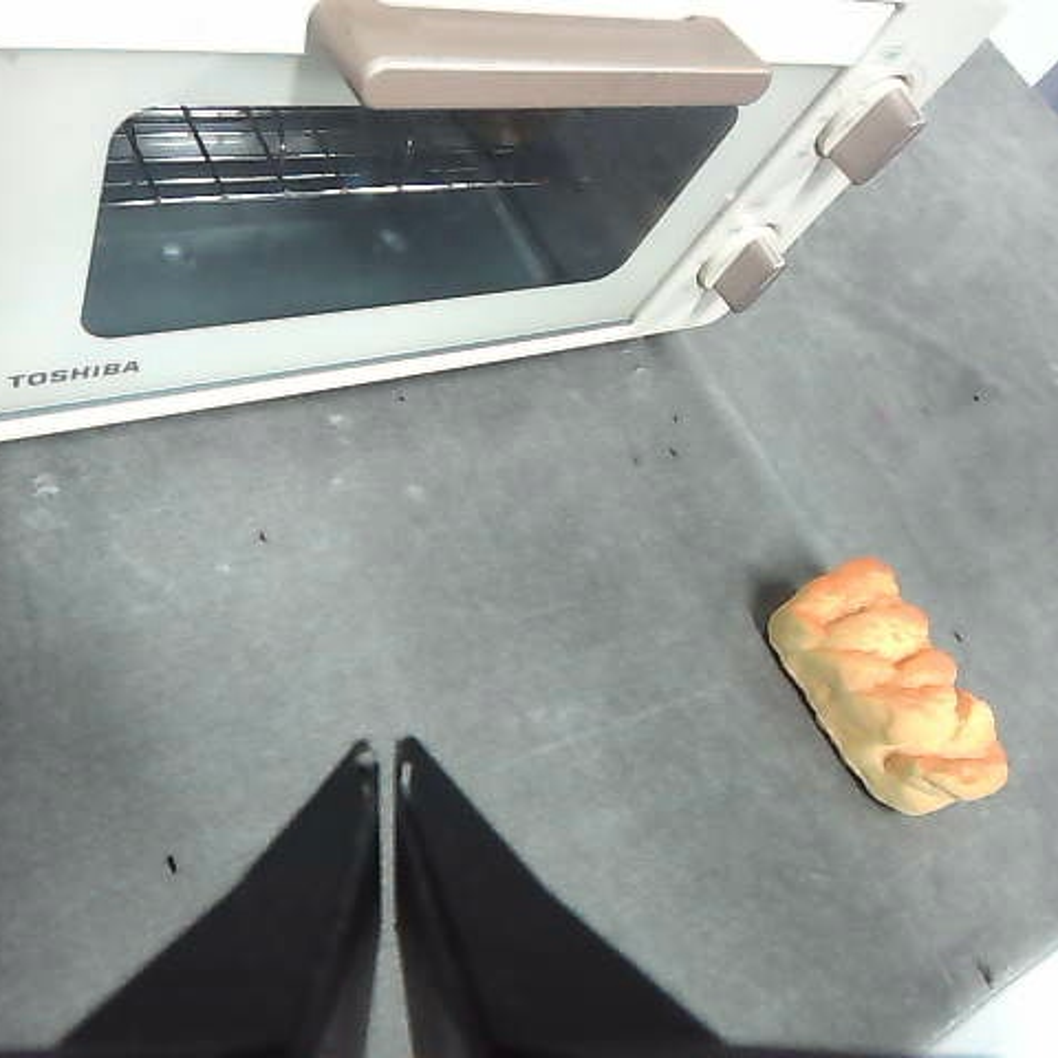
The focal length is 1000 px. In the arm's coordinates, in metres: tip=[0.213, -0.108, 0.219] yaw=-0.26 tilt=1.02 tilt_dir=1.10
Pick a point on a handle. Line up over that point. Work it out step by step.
Handle: pixel (404, 56)
Where the gripper would land: (172, 1015)
Error right in the picture: about 0.003 m
Error up in the picture: about 0.161 m
Picture right, in the arm's axes = (cos(yaw), sin(yaw)) = (cos(-0.26), sin(-0.26)) = (0.966, -0.257)
Picture up, in the arm's axes = (-sin(yaw), cos(yaw)) = (0.257, 0.966)
Move = error right * picture right + error up * picture up = 0.003 * (0.966, -0.257) + 0.161 * (0.257, 0.966) = (0.044, 0.155) m
Target = tip + move = (0.213, -0.108) + (0.044, 0.155) = (0.257, 0.047) m
Distance to move = sqrt(0.044^2 + 0.155^2) = 0.161 m
Already lined up (within 0.02 m)? 0.161 >= 0.02, so no
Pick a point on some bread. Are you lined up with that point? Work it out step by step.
Bread: pixel (918, 739)
Where the gripper would land: (172, 1015)
Error right in the picture: about 0.271 m
Error up in the picture: about 0.107 m
Picture right, in the arm's axes = (cos(yaw), sin(yaw)) = (cos(-0.26), sin(-0.26)) = (0.966, -0.257)
Picture up, in the arm's axes = (-sin(yaw), cos(yaw)) = (0.257, 0.966)
Move = error right * picture right + error up * picture up = 0.271 * (0.966, -0.257) + 0.107 * (0.257, 0.966) = (0.289, 0.034) m
Target = tip + move = (0.213, -0.108) + (0.289, 0.034) = (0.502, -0.074) m
Distance to move = sqrt(0.289^2 + 0.034^2) = 0.291 m
Lined up (within 0.02 m)? 0.291 >= 0.02, so no
